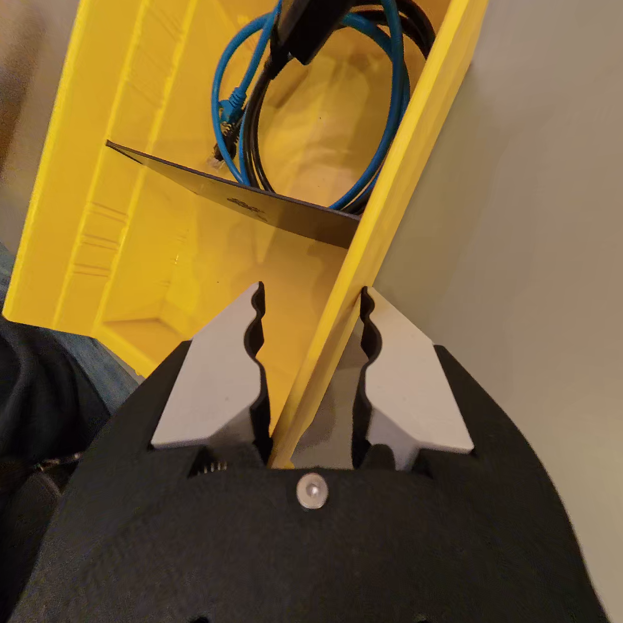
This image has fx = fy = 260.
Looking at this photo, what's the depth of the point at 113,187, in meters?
About 0.192 meters.
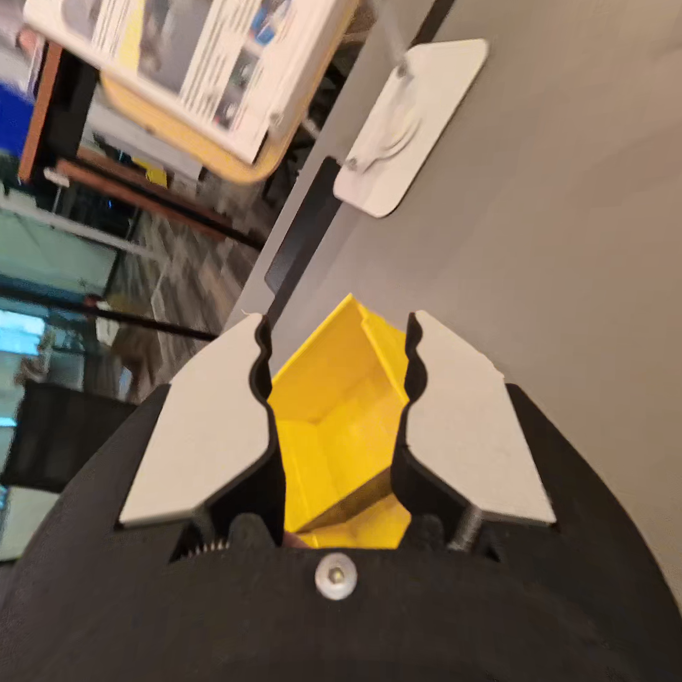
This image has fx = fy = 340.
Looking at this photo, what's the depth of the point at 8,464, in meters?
About 1.064 meters.
